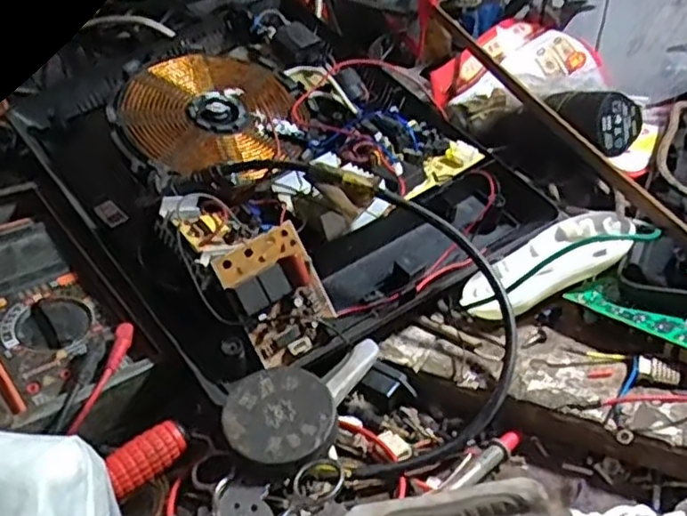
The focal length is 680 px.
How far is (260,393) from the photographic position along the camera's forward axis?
360mm

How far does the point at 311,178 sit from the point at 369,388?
13.9cm

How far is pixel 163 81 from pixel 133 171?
9.6cm

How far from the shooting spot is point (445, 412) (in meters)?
0.41

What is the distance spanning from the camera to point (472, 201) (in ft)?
1.76

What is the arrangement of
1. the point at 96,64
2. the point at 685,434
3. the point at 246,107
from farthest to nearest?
the point at 96,64 > the point at 246,107 > the point at 685,434

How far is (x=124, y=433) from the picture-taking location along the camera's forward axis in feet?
1.39

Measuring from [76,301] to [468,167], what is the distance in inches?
11.43

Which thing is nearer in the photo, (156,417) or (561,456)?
(561,456)

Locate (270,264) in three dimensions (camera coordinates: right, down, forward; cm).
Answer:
(-4.4, 0.4, 41.5)

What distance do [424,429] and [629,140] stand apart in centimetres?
29.2

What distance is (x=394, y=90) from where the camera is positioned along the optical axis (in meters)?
0.58

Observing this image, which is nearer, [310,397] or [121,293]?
[310,397]

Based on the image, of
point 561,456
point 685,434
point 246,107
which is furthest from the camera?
point 246,107

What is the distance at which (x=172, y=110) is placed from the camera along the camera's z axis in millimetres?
528

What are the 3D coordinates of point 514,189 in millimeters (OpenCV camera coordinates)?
(130, -52, 514)

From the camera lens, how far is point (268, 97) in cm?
57.3

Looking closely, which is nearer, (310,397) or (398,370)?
(310,397)

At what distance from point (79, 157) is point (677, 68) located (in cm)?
61.1

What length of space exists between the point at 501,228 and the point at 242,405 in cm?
25.7

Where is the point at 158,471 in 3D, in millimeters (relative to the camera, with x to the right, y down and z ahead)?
(-97, 113, 357)

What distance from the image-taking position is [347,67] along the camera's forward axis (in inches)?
23.04

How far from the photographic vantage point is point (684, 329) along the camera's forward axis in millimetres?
384
